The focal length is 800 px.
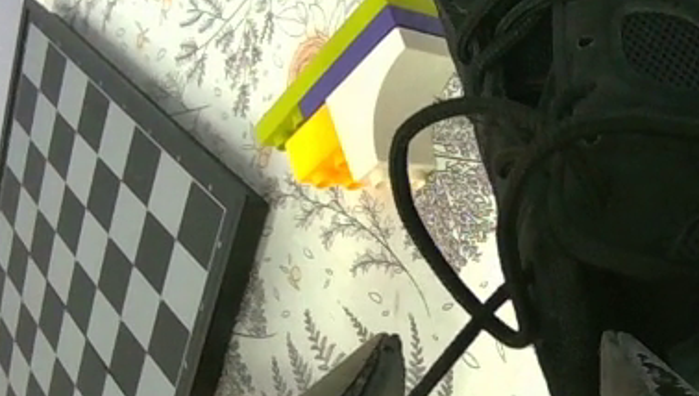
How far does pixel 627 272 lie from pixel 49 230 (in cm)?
50.4

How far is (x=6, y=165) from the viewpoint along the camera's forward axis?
2.122ft

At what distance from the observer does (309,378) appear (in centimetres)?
38.7

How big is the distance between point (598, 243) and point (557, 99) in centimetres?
4.0

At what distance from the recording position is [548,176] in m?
0.151

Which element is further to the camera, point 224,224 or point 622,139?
point 224,224

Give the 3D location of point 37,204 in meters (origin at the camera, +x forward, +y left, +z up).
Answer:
(0.595, 0.207, -0.006)

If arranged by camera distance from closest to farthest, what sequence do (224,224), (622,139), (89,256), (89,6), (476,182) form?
(622,139) < (476,182) < (224,224) < (89,256) < (89,6)

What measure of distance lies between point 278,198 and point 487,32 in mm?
221

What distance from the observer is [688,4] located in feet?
0.532

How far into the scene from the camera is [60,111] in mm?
566

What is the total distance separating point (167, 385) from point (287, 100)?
18.6 centimetres

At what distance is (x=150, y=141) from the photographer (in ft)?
1.540

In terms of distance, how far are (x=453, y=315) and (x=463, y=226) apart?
3.6 centimetres

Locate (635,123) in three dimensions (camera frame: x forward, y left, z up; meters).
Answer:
(0.143, -0.053, 0.014)

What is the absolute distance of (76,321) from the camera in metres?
0.541

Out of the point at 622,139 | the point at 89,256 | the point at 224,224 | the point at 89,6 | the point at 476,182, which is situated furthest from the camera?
the point at 89,6

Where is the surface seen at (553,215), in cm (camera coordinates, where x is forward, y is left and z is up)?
(14.8, -3.9, -0.3)

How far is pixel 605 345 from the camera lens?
5.11 inches

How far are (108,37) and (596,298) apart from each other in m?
0.476

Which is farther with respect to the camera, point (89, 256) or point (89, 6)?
point (89, 6)

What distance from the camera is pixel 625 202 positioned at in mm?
140
